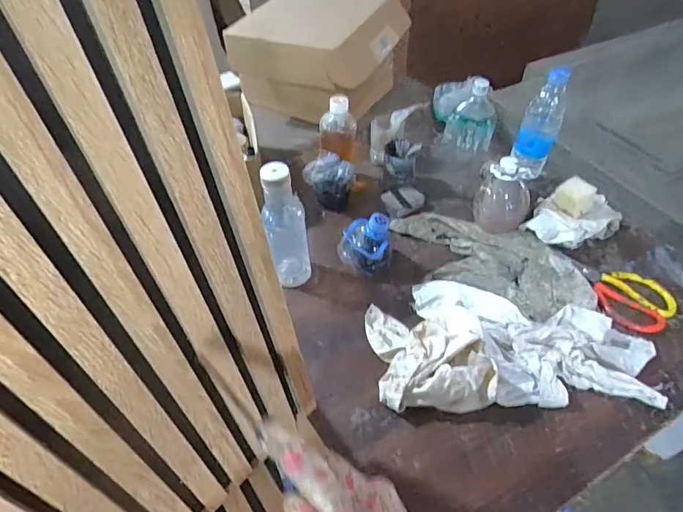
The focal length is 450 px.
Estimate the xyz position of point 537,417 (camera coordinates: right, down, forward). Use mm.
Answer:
(252, 207, 577)

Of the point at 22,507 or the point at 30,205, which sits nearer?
the point at 30,205

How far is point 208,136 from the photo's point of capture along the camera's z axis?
0.887 feet

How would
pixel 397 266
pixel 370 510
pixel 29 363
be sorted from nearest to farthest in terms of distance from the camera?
pixel 29 363 < pixel 370 510 < pixel 397 266

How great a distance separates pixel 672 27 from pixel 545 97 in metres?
1.040

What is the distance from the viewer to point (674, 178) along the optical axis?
1029mm

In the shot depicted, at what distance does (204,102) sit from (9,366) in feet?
0.577

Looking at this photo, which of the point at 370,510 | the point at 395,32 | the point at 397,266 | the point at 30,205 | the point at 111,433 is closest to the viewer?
the point at 30,205

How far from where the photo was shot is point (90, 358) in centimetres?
27.0

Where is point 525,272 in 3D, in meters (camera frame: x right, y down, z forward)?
(0.297, 0.027, 0.728)

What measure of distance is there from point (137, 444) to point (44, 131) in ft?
0.754

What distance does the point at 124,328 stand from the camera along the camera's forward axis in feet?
0.916

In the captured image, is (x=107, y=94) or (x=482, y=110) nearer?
(x=107, y=94)

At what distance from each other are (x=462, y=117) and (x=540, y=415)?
1.988 feet

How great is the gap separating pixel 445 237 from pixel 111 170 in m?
0.631

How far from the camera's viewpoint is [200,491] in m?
0.408

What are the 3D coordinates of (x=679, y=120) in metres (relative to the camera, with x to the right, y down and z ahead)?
(0.785, -0.315, 1.044)

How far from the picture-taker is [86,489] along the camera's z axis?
0.309 meters

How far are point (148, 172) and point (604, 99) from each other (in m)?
1.346

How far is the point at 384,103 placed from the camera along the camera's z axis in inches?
44.08

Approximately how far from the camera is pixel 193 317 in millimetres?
317

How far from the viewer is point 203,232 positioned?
29.5 centimetres
